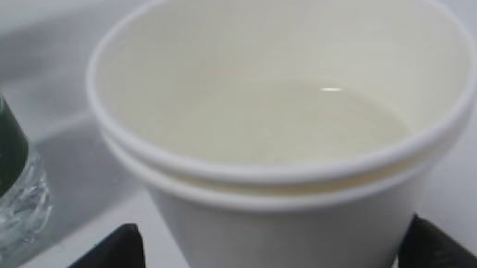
Q1. is it lined up with the bottle seen at (13, 190) within 4 centimeters or not
True or false?
A1. False

Q2. how far forward along the gripper's pointing direction is the bottle seen at (13, 190) relative to the finger tips
(in centimetres) Number only.
A2. 3.8

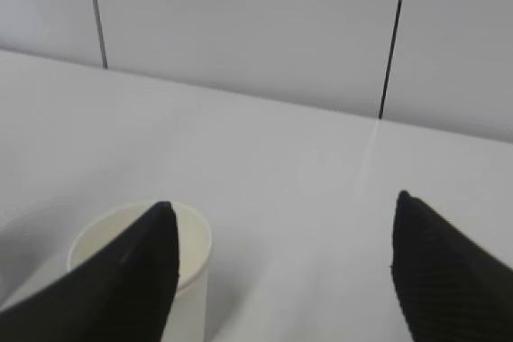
Q3. how far forward along the gripper's pointing direction is the paper cup seen at (183, 337) relative to the finger tips
(in centimetres) Number only.
A3. 7.8

